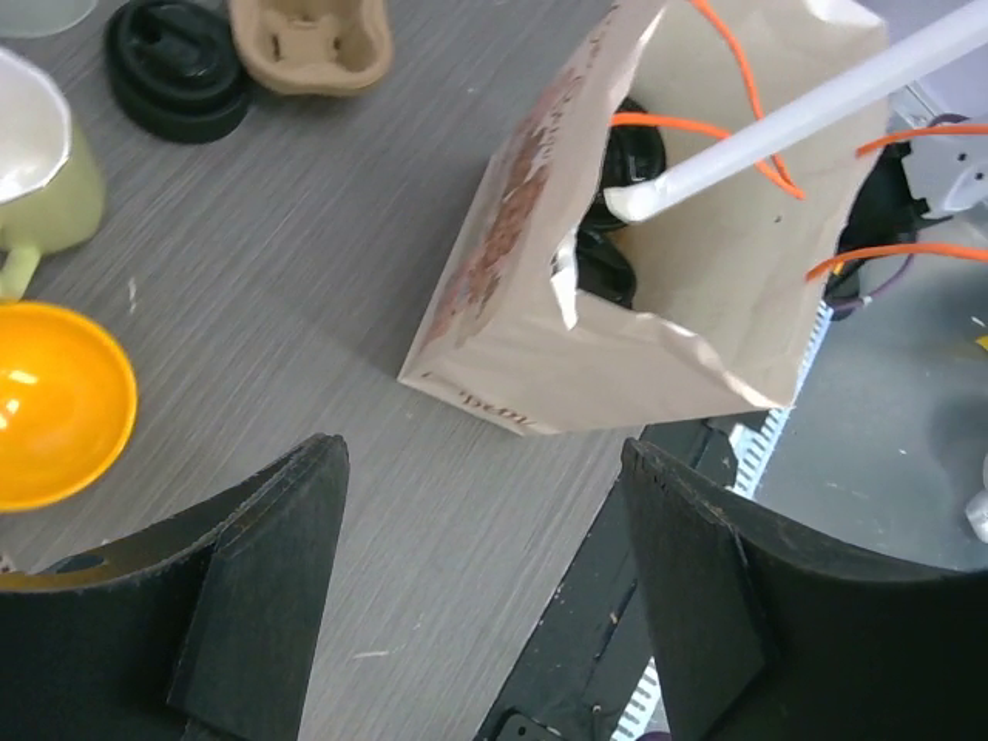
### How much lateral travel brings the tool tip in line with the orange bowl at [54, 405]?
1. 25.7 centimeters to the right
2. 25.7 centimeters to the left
2

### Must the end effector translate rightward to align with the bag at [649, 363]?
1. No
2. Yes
2

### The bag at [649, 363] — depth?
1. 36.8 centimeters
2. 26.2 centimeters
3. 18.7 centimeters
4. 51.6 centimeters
2

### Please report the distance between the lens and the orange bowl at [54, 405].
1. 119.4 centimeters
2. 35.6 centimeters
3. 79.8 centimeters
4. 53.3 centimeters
2

